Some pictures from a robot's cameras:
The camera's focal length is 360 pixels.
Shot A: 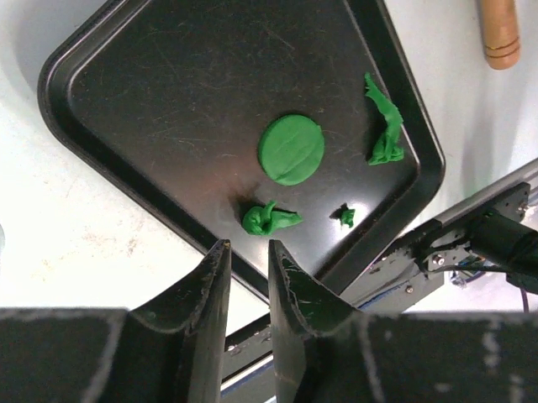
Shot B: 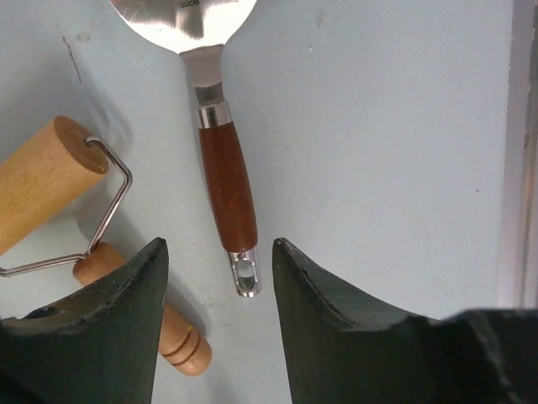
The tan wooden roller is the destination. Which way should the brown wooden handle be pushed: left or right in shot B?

Left

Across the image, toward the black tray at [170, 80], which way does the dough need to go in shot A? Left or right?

Left

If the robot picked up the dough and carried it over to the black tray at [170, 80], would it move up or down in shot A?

Up

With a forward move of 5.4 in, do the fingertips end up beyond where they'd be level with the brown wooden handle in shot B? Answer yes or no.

Yes

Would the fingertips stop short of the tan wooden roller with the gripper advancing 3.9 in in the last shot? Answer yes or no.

No

